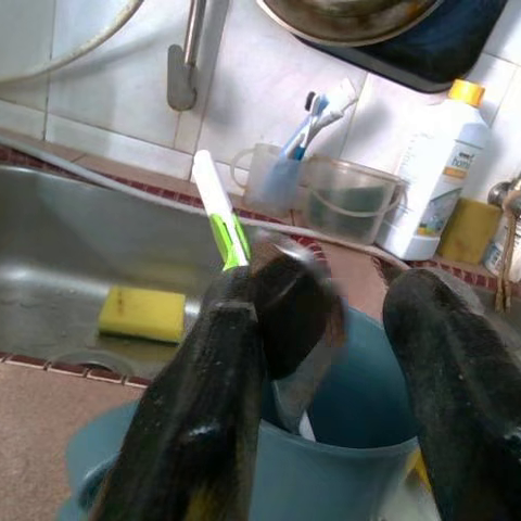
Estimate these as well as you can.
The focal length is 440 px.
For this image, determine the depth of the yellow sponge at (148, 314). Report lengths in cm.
51.8 centimetres.
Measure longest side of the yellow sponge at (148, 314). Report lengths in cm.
9.4 centimetres.
